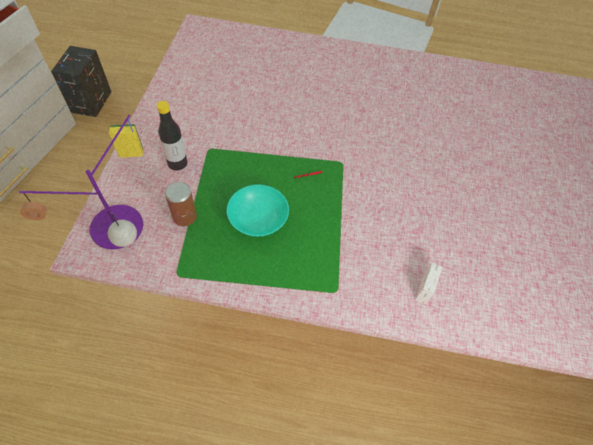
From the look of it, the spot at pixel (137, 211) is 1.25 metres from the camera.
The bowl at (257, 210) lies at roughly 1.28 metres from the camera.
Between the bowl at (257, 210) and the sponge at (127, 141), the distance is 0.39 metres.
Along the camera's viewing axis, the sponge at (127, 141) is 1.15 metres out.
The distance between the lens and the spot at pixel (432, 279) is 1.11 metres.
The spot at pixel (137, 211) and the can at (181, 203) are 0.18 metres apart.
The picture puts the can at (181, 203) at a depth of 1.15 metres.
